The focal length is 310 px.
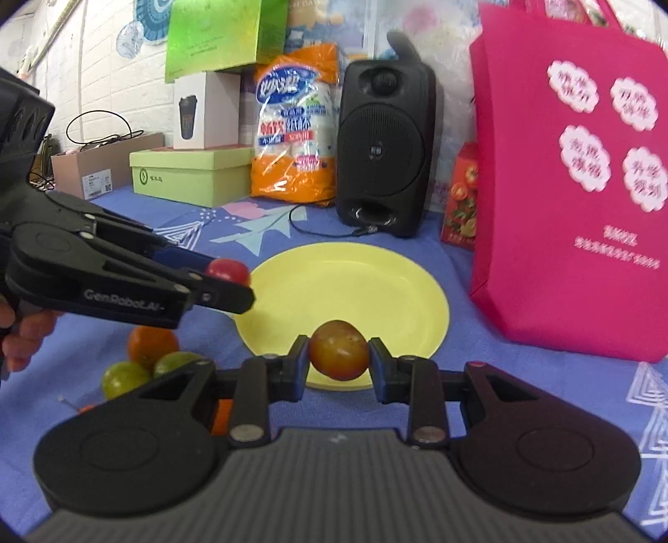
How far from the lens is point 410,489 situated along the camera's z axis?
41 millimetres

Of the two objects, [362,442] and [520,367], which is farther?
[520,367]

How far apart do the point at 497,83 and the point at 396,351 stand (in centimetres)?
28.0

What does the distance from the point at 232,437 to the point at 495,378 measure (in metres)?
0.07

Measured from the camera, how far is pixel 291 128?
1.471ft

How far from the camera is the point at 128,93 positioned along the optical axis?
2.181 ft

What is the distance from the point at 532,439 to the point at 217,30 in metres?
0.63

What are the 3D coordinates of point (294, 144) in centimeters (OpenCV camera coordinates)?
(-6.6, -19.2, 45.2)

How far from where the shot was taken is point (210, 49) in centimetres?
42.2

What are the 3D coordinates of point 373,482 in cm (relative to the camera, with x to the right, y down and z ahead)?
(0.6, 3.6, 4.4)

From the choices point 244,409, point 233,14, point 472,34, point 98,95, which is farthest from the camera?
point 98,95

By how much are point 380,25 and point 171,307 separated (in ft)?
1.64

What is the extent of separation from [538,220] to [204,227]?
1.361ft

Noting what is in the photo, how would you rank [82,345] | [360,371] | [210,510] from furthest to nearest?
[82,345]
[360,371]
[210,510]

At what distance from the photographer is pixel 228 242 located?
0.37m

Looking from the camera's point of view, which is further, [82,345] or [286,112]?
[286,112]

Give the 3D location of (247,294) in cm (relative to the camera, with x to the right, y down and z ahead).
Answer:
(-5.3, 1.6, 18.1)

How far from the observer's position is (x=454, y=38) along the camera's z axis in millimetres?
346

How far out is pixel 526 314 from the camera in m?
0.22

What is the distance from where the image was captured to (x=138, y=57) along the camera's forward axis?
23.27 inches

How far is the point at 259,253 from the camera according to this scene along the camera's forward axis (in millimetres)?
357

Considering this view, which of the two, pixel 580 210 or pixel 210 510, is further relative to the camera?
pixel 580 210

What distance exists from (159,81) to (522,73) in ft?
2.66
